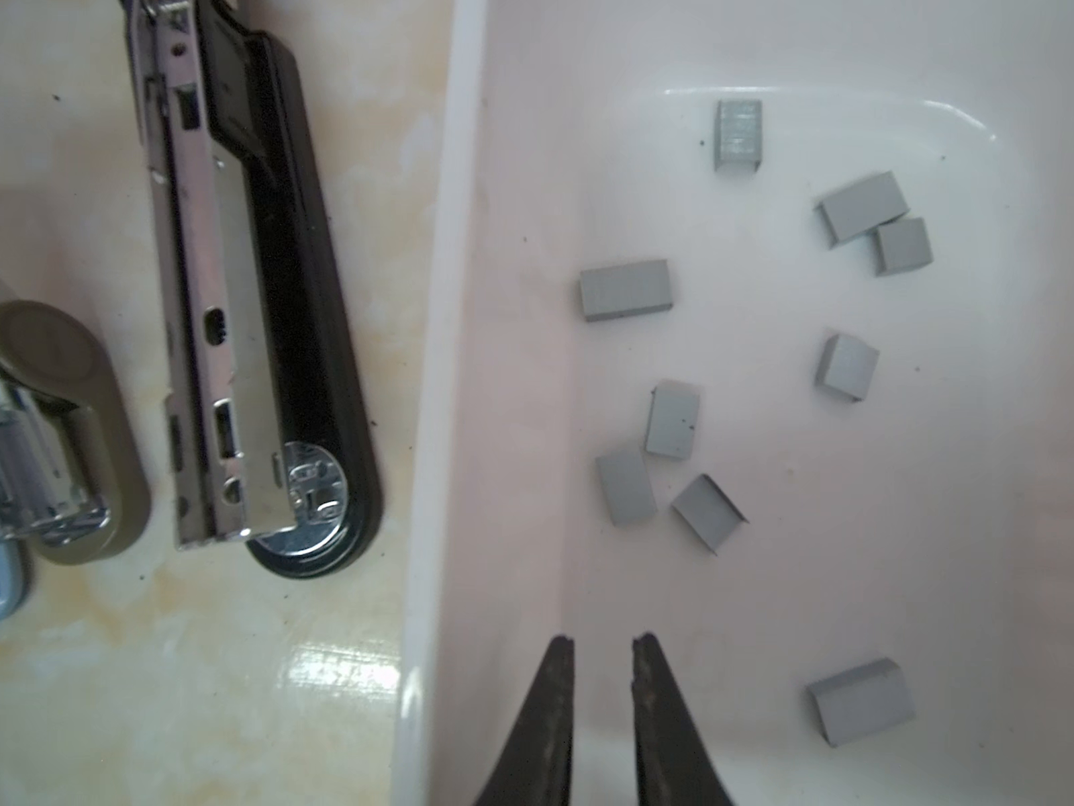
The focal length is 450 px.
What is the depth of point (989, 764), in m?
0.119
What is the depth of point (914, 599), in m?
0.126
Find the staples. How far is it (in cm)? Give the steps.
Position in the image: (625, 289)
Endpoints: (579, 297), (670, 283)
Span in the image = √((670 − 579)² + (297 − 283)²) = 92 px
True span ≈ 2.6 cm
Depth = focal length × true span ÷ span in the image = 450 × 2.6 ÷ 92 = 12.7 cm
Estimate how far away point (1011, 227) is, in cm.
13.4
